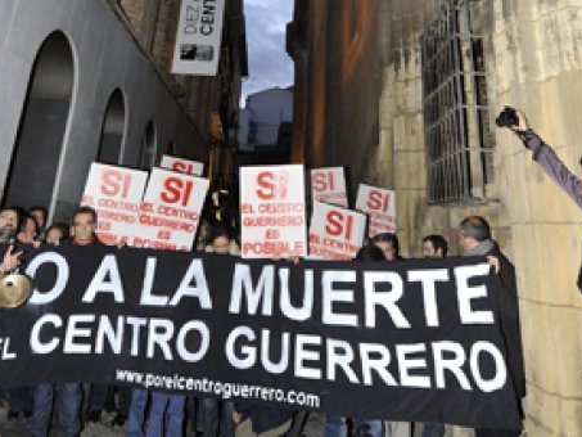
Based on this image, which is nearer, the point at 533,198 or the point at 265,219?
the point at 533,198

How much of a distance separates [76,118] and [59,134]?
0.48m

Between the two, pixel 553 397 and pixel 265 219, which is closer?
pixel 553 397

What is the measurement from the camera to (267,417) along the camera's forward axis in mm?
4479

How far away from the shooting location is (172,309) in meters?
3.77

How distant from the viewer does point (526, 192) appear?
395cm

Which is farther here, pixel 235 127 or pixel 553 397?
pixel 235 127

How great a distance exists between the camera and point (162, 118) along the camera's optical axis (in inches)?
513

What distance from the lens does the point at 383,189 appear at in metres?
7.54

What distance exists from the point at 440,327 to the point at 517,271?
1233 millimetres

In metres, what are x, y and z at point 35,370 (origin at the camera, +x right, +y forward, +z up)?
(-2.47, 3.53, -1.47)

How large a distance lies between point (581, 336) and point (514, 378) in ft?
2.14

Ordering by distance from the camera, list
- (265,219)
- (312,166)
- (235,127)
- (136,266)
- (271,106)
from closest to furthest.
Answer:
(136,266) < (265,219) < (312,166) < (235,127) < (271,106)

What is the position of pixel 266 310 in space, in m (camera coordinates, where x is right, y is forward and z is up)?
(-0.25, 3.74, -0.91)

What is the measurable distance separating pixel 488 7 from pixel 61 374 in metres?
6.51

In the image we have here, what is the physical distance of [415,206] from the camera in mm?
7545

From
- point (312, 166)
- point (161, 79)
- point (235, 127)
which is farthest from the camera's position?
point (235, 127)

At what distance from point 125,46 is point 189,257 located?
25.5ft

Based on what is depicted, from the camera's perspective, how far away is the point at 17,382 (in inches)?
137

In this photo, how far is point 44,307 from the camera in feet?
11.9

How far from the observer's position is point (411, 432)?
169 inches

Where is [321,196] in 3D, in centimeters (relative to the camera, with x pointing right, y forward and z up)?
(66, 847, 50)

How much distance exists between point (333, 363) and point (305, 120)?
25.7 m
